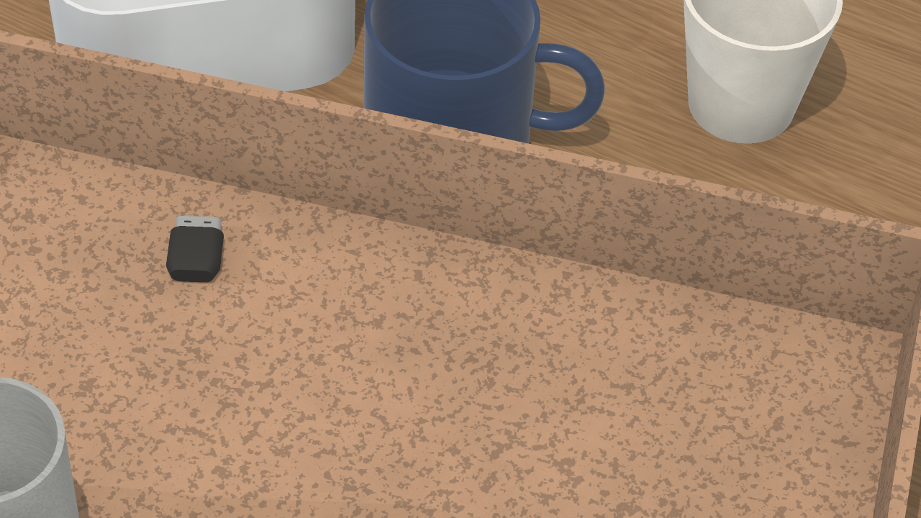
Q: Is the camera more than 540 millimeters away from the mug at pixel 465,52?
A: Yes.
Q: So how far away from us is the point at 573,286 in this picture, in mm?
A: 1154 millimeters.
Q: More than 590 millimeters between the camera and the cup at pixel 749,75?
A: Yes.
